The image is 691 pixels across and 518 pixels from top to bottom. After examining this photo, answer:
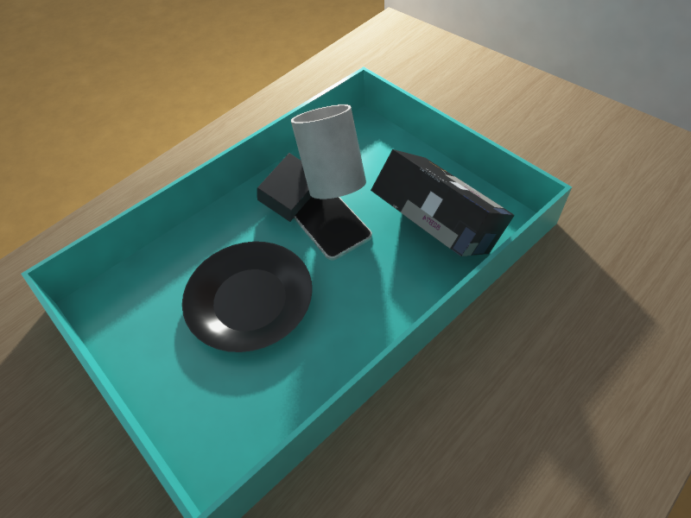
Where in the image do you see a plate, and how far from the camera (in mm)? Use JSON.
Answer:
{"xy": [247, 296], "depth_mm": 706}

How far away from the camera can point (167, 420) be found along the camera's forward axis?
0.614m

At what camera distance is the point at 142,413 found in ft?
2.039

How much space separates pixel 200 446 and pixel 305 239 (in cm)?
31.2

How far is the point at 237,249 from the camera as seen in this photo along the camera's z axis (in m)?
0.737

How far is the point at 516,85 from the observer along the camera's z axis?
95.2 centimetres

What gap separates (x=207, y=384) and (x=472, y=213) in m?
0.383

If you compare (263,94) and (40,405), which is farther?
(263,94)

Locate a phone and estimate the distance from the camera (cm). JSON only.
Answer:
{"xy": [332, 226], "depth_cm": 76.4}

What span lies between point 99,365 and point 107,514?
0.590ft

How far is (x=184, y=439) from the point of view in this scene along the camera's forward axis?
60.0cm

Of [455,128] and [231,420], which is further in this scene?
[455,128]

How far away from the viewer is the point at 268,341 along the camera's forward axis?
648mm

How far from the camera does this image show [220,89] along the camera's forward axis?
2077 millimetres

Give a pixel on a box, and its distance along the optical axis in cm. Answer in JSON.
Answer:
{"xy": [441, 204], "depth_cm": 66.5}

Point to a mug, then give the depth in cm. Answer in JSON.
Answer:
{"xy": [329, 151], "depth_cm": 68.1}

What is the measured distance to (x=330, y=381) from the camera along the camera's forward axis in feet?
2.074

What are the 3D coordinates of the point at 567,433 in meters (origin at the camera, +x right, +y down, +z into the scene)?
(0.247, 0.194, 0.583)

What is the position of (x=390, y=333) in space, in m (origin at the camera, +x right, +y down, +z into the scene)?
(0.057, 0.095, 0.665)

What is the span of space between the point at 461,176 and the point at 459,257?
15.8 centimetres

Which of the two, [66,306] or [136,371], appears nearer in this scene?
[136,371]
